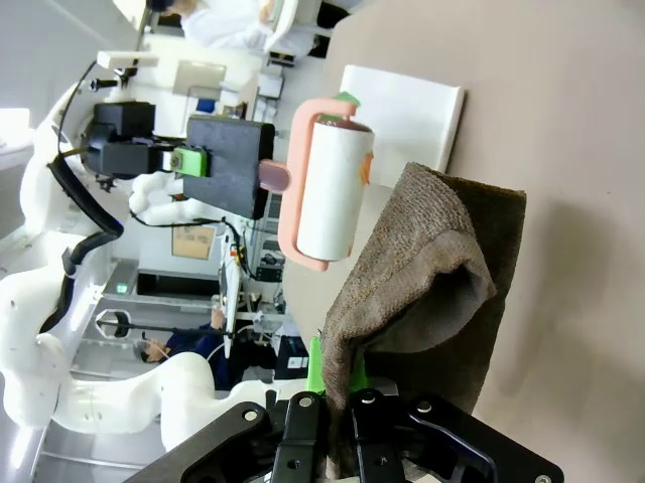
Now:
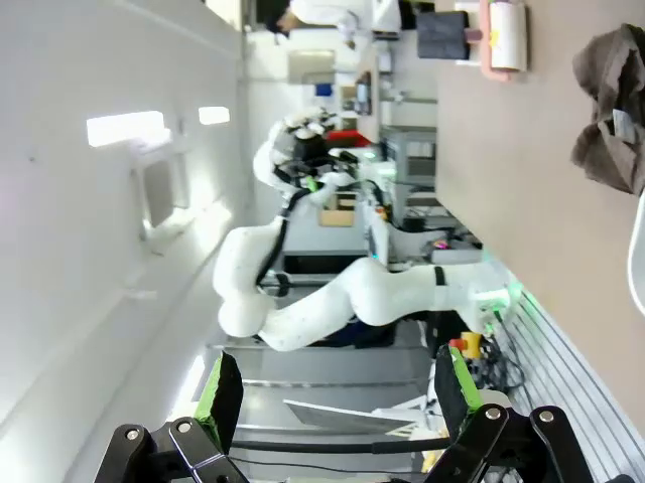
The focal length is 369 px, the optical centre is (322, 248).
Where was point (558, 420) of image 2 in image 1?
on the gripper
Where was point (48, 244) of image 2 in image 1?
out of view
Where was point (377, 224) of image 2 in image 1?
[230, 266]
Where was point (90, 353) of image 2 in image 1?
out of view
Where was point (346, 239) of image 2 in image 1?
[201, 267]
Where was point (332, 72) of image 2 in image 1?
[218, 89]
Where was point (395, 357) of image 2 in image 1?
hidden
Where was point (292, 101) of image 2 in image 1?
[172, 111]
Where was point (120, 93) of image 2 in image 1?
out of view
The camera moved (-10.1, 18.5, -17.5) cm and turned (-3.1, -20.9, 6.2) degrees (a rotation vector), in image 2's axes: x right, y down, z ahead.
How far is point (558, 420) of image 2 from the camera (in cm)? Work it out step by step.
Same point in image 1: it moves with the camera, so can't triangulate
Depth by eye ~ 7.7 cm
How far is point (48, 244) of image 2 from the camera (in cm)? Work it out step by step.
Same point in image 1: out of view, so can't triangulate
Depth by eye ~ 159.5 cm
